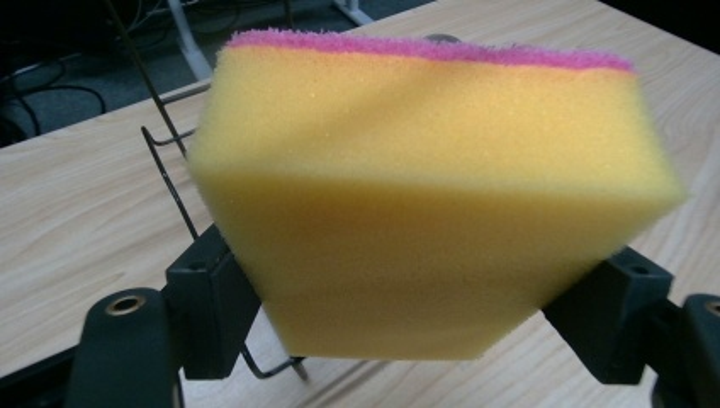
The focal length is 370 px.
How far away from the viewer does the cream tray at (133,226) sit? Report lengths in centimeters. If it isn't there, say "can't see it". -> can't see it
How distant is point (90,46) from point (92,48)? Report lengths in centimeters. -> 0.7 centimetres.
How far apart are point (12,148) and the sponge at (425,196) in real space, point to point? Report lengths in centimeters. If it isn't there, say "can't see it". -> 40.9 centimetres.
